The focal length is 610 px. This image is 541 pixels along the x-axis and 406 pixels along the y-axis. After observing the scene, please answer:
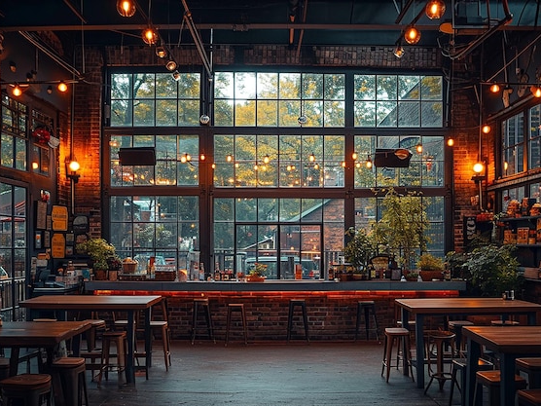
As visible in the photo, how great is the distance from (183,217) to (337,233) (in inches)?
117

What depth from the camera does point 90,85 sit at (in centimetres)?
1181

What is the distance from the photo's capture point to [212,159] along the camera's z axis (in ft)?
38.8

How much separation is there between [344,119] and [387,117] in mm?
840

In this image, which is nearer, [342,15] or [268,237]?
[342,15]

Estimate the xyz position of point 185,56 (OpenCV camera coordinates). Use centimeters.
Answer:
(-163, -280, 1177)

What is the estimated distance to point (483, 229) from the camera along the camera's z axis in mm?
11475

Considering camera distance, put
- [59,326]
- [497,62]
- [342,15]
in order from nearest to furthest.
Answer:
1. [59,326]
2. [342,15]
3. [497,62]

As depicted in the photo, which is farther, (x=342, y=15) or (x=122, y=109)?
(x=122, y=109)

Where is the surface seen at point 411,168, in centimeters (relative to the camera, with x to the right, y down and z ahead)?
(275, -67, 1195)

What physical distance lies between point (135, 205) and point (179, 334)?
2.94 m

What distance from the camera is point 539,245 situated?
922 centimetres

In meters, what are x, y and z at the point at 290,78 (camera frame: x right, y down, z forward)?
(0.39, -2.43, 11.96)

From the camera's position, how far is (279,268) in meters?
11.8

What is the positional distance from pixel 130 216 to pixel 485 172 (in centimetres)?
682

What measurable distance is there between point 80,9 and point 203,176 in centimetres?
398

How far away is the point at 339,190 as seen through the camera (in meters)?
11.8

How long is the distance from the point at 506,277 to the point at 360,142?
3.96 metres

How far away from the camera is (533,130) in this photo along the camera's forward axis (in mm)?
9831

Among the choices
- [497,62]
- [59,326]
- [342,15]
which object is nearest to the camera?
[59,326]

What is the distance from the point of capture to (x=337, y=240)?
38.7 ft

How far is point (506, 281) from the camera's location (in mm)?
9317

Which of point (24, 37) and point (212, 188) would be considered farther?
point (212, 188)
